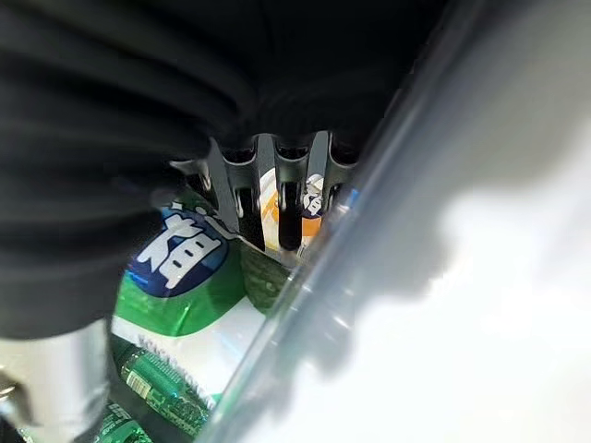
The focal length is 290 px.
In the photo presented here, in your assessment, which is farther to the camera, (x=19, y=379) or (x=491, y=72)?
(x=491, y=72)

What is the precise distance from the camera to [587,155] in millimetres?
77

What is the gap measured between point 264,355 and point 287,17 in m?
0.080

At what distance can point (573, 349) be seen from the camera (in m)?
0.067

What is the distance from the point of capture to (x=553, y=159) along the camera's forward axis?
0.221 ft

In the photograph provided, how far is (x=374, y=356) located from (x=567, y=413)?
0.150ft

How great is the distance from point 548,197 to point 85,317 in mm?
106

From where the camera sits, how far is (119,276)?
65 mm

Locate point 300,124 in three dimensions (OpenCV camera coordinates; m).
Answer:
(0.005, -0.028, 0.073)

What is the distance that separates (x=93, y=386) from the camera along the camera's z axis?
0.076 meters

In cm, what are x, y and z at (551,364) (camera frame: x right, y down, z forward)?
(6.7, 3.2, 7.2)

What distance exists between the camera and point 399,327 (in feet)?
0.283

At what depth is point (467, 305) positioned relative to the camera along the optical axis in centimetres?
7.9

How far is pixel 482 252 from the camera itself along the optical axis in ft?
0.244

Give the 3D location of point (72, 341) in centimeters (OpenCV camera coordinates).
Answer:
(-4.8, 2.4, 6.7)

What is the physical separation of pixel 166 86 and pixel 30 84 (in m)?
0.019

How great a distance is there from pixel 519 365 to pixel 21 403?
0.122 meters

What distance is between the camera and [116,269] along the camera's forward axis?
0.207ft
